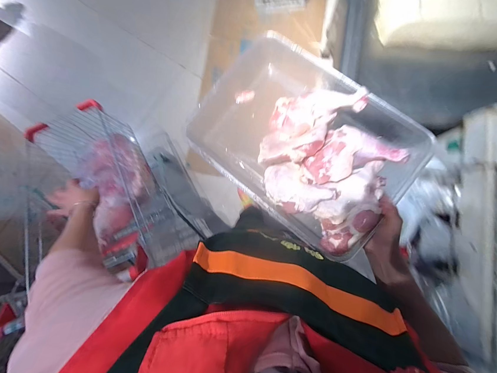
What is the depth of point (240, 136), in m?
0.41
